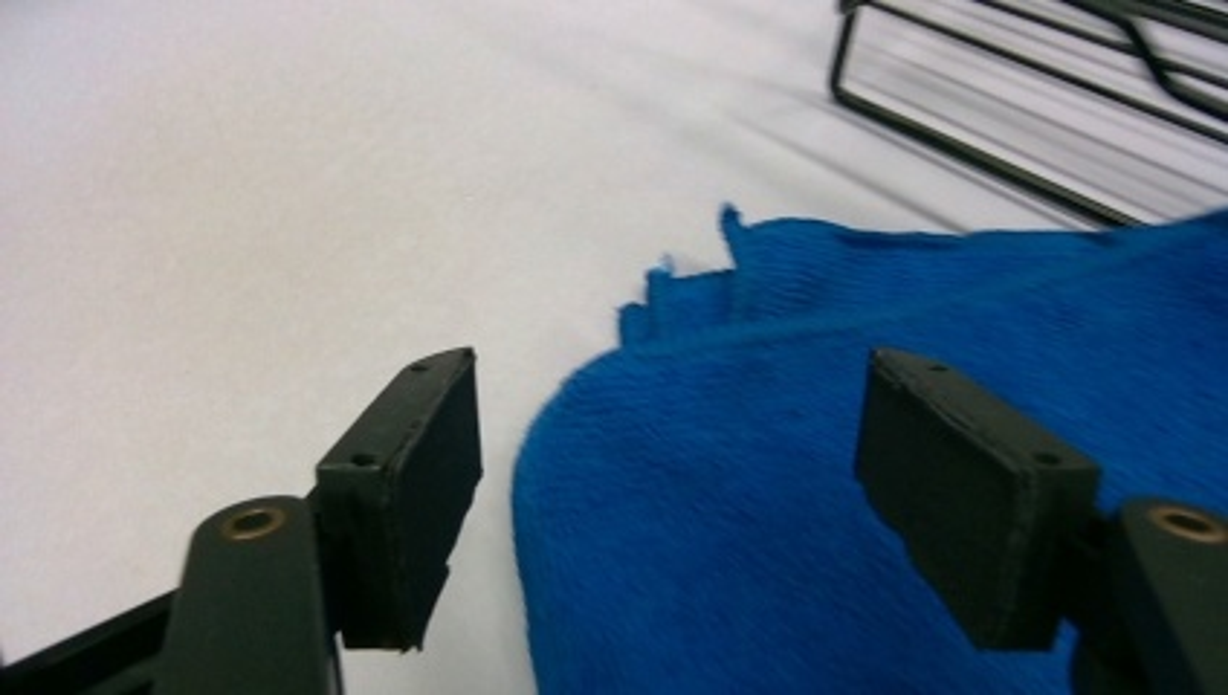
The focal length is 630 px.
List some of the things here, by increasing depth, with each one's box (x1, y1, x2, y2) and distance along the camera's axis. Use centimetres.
- blue cloth: [513, 211, 1228, 695], 12.0 cm
- black wire rack: [828, 0, 1228, 226], 19.1 cm

